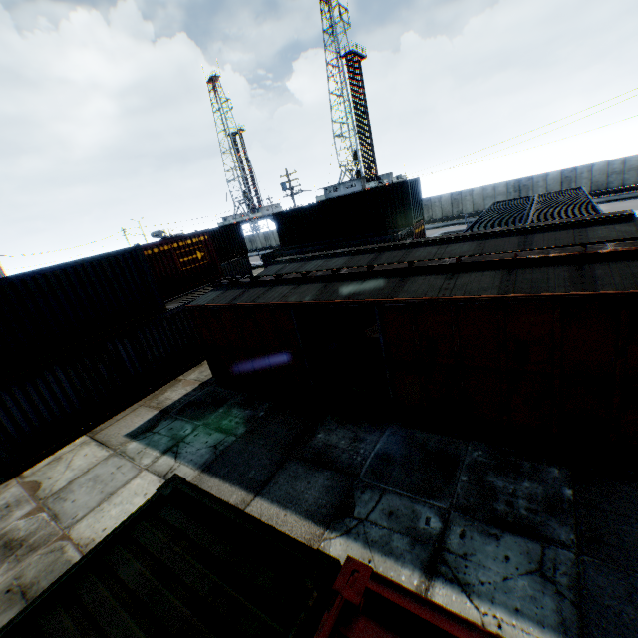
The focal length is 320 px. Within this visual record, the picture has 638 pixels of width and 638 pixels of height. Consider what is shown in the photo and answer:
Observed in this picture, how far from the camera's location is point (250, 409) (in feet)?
35.7

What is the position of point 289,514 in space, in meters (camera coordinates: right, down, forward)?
(-0.62, 4.14, 6.75)

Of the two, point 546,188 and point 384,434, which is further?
point 546,188

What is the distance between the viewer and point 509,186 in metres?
36.4

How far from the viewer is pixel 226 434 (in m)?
9.88

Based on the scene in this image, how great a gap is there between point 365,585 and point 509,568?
13.0ft

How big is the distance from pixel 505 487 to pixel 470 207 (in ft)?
132

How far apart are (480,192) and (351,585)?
43.9 m

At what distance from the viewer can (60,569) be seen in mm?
6789

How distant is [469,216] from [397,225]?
22.6m

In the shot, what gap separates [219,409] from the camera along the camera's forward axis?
1134 cm

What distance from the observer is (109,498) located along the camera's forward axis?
8422mm

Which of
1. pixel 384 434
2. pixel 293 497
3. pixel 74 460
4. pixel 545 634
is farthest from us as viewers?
pixel 74 460

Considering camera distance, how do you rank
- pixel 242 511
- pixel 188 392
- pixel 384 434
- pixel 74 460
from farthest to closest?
pixel 188 392 > pixel 74 460 > pixel 384 434 > pixel 242 511

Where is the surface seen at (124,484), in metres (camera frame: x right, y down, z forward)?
(-5.37, 4.58, 8.80)

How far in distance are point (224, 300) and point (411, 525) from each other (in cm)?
840

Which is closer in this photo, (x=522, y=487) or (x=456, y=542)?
(x=456, y=542)

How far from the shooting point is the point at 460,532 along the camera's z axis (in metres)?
5.63

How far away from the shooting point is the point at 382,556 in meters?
5.56

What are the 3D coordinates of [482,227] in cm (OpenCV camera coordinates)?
(830, -462, 1614)

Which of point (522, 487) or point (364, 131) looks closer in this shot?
point (522, 487)

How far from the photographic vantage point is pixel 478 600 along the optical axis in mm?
4699

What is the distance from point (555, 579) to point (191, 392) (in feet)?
39.6
